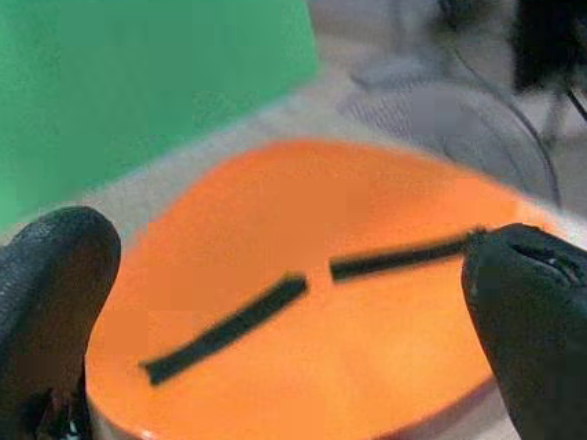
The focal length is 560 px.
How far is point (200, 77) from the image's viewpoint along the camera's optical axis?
46.3 centimetres

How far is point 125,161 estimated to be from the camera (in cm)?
46.1

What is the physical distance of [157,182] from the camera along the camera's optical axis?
0.45 meters

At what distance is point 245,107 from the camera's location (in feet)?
1.64

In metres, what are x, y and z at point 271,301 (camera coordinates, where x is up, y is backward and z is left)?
(-0.042, -0.292, 0.012)

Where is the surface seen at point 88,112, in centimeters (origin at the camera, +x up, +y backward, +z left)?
(8.5, -42.4, 16.0)

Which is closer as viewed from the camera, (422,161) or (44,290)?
(44,290)

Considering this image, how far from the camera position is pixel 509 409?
9.2cm

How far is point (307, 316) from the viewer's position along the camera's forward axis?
0.913ft

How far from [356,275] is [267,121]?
0.23m

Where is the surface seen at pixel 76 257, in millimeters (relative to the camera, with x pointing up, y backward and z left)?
(-6, -80, 32)

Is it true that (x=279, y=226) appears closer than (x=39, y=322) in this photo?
No

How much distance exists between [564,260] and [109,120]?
40.8 centimetres

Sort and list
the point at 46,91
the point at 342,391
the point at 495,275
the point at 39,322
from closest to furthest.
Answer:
the point at 39,322 < the point at 495,275 < the point at 342,391 < the point at 46,91

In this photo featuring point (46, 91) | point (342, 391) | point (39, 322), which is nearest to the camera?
point (39, 322)

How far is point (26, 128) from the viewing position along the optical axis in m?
0.40

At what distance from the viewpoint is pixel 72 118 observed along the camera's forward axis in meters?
0.42

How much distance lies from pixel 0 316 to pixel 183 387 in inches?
8.17

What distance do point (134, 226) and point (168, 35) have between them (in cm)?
15.5

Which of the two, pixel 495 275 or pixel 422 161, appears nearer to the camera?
pixel 495 275

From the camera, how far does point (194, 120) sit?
478mm

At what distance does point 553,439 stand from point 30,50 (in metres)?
0.40

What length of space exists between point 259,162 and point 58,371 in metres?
0.33
